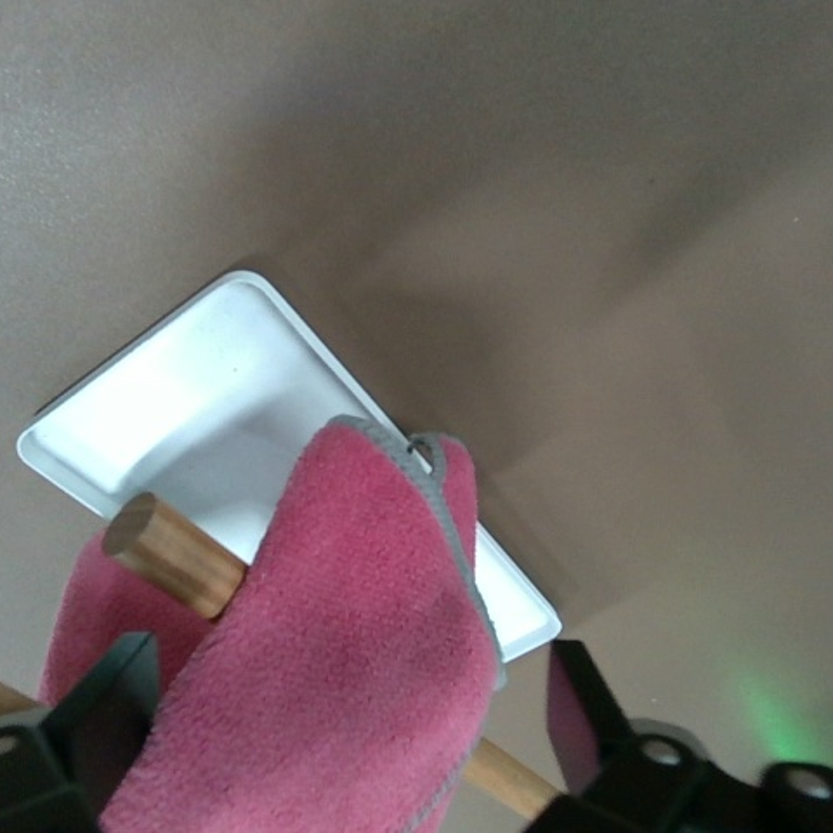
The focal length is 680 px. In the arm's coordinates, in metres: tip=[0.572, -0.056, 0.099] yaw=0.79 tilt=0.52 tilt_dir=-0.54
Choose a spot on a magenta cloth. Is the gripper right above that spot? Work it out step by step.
Magenta cloth: at (323, 710)
Going straight down, the gripper lands at: (353, 678)
Gap right in the image ≈ -0.008 m
Gap up in the image ≈ 0.005 m (as if seen from straight overhead; perspective puts the point's pixel below the landing spot)
Image right, in the arm's axes = (cos(yaw), sin(yaw)) = (cos(0.79), sin(0.79)) = (0.704, 0.710)
Image up, in the arm's axes = (-sin(yaw), cos(yaw)) = (-0.710, 0.704)
Move = gap right × image right + gap up × image up = -0.008 × (0.704, 0.710) + 0.005 × (-0.710, 0.704) = (-0.009, -0.002) m
New position = tip + move = (0.572, -0.056) + (-0.009, -0.002) = (0.563, -0.058) m
Distance to move = √((-0.009)² + (-0.002)²) = 0.009 m
Lined up (within 0.02 m)? 0.009 < 0.02, so yes
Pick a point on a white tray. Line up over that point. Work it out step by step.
White tray: at (200, 417)
Going straight down, the gripper lands at: (353, 678)
Gap right in the image ≈ -0.044 m
Gap up in the image ≈ 0.016 m
Image right, in the arm's axes = (cos(yaw), sin(yaw)) = (cos(0.79), sin(0.79)) = (0.704, 0.710)
Image up, in the arm's axes = (-sin(yaw), cos(yaw)) = (-0.710, 0.704)
Move = gap right × image right + gap up × image up = -0.044 × (0.704, 0.710) + 0.016 × (-0.710, 0.704) = (-0.042, -0.020) m
New position = tip + move = (0.572, -0.056) + (-0.042, -0.020) = (0.530, -0.076) m
Distance to move = √((-0.042)² + (-0.020)²) = 0.047 m
Lined up to begin with (within 0.02 m)? 0.047 ≥ 0.02, so no
